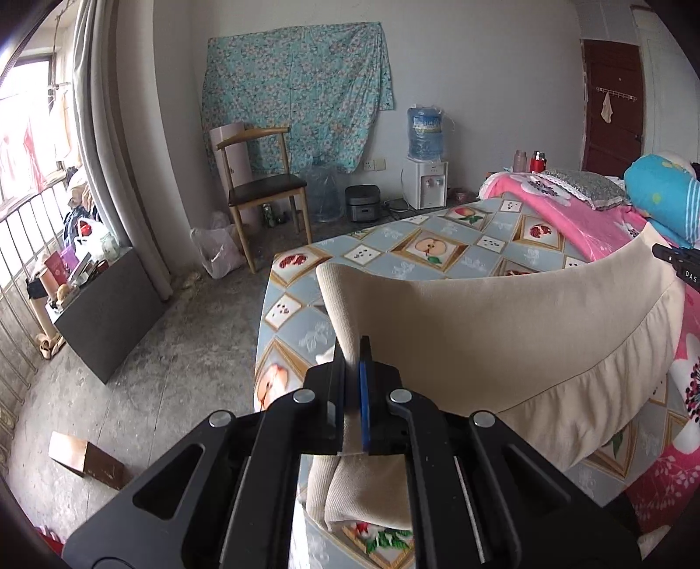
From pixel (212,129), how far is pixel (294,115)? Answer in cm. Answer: ~57.2 cm.
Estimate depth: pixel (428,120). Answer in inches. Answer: ~60.7 in.
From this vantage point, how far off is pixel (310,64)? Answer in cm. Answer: ~138.9 cm.
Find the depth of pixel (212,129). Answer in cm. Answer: ~137.4 cm.
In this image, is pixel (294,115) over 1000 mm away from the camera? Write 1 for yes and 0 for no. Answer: 1
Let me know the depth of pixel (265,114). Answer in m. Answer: ~1.542 m.
